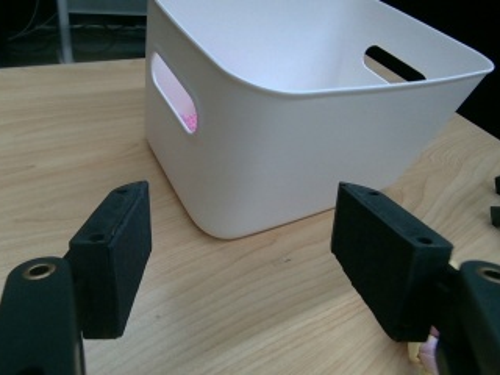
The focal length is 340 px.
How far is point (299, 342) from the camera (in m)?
0.239
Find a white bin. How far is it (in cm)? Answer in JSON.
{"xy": [310, 124], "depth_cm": 20.0}
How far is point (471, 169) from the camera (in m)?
0.441
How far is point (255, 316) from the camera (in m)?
0.247
